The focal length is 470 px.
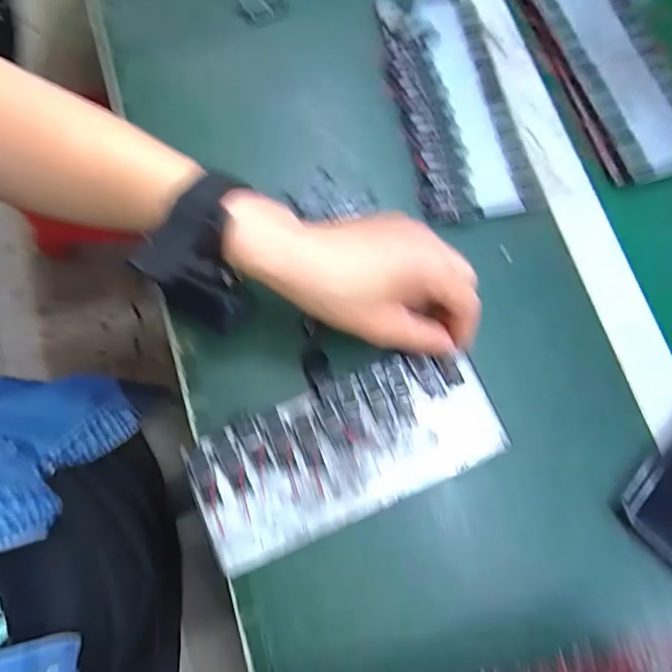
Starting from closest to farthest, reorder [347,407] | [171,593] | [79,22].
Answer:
1. [347,407]
2. [171,593]
3. [79,22]

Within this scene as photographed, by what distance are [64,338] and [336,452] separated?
35.66 inches

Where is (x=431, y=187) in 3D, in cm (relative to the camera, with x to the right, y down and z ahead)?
(7.2, -11.2, 36.3)

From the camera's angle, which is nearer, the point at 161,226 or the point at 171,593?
the point at 161,226

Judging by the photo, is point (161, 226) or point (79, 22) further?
point (79, 22)

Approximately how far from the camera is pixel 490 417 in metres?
0.320

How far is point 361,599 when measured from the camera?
0.292 metres

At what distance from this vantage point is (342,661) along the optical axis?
271 millimetres

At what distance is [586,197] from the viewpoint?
390 millimetres

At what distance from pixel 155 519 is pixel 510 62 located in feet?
1.610

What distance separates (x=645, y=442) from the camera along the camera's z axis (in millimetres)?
323

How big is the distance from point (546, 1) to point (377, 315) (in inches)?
13.12

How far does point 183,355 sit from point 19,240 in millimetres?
1011

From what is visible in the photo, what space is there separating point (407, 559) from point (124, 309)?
0.948 meters

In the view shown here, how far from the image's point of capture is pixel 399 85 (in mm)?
386

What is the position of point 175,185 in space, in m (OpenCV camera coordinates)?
(-0.087, -0.081, 0.256)

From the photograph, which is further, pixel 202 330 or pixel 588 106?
pixel 588 106

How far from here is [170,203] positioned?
0.854 ft

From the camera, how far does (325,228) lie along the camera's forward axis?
27.9cm

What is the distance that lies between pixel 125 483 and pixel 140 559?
0.063m

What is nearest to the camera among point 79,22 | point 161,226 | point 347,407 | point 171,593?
point 161,226

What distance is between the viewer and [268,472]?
0.297 metres

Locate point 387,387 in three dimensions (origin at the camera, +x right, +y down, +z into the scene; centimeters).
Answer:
(3.4, 3.5, 31.6)
